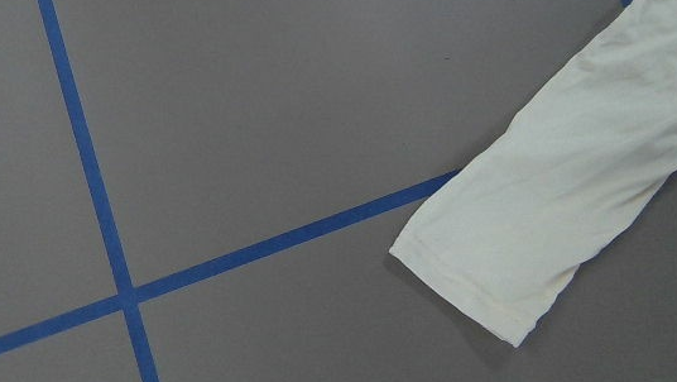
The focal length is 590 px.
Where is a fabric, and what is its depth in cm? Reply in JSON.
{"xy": [505, 234], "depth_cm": 38.3}
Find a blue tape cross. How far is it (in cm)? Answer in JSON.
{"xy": [92, 172], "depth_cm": 39.5}
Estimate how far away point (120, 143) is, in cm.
40.0
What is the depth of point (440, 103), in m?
0.409
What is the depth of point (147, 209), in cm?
38.9
